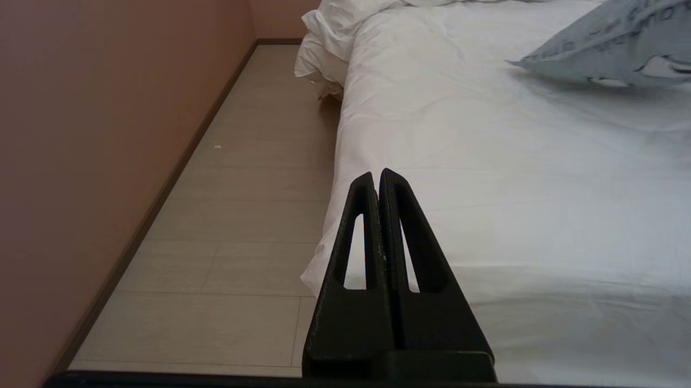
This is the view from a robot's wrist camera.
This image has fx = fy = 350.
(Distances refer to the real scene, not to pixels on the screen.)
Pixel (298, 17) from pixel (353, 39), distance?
154.5 cm
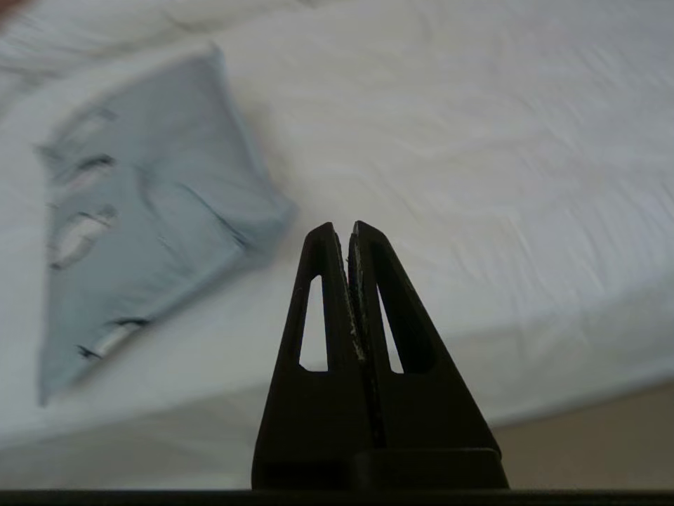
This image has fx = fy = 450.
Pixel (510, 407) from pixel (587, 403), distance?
13.3 cm
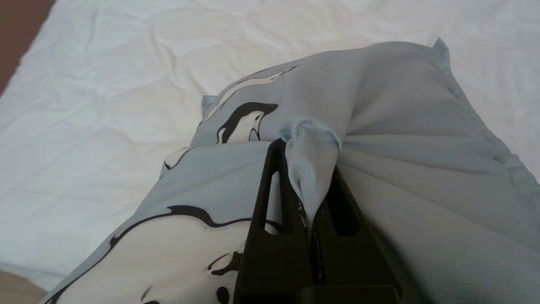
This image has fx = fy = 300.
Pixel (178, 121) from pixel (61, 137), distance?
30.7 cm
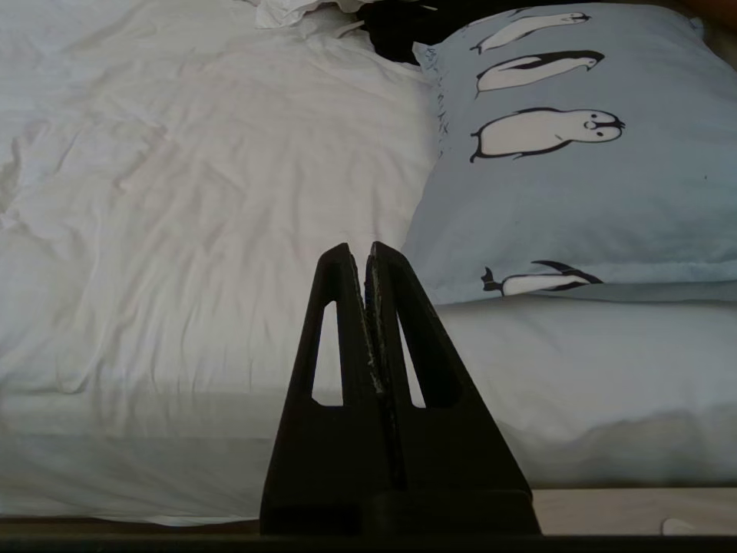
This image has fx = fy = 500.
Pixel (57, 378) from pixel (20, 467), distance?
12.2 cm
